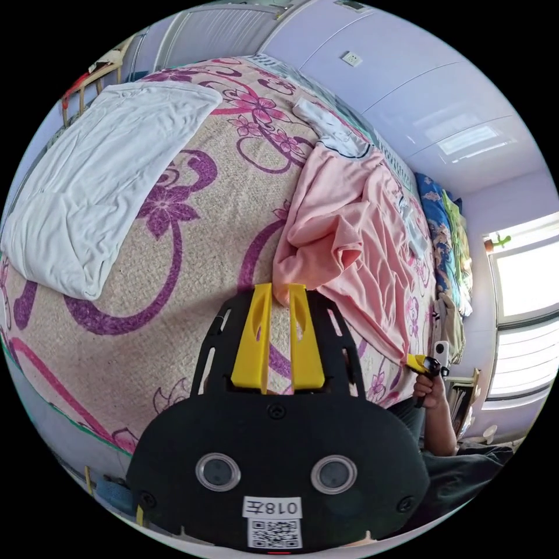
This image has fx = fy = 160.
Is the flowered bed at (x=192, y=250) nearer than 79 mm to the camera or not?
nope
